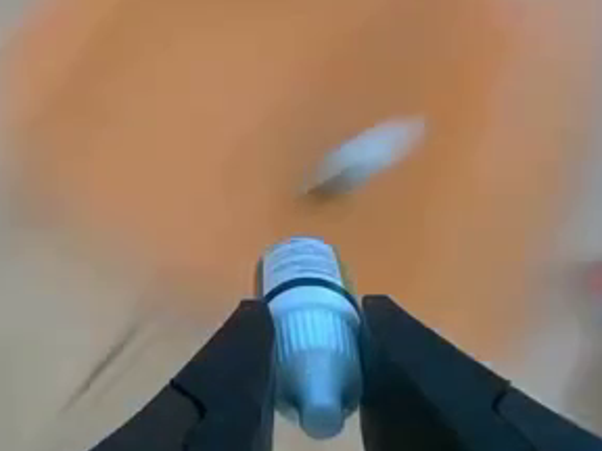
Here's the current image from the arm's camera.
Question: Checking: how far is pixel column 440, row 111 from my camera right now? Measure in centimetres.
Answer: Around 35.1 cm

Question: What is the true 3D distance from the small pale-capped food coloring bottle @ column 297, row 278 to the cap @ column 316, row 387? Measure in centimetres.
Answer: Around 2.1 cm

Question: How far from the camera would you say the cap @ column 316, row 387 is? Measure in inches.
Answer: Around 3.6 in

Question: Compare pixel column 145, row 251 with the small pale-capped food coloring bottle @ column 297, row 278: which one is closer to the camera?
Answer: The small pale-capped food coloring bottle @ column 297, row 278

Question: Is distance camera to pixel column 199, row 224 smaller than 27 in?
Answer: Yes

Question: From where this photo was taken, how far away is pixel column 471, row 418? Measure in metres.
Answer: Around 0.067 m

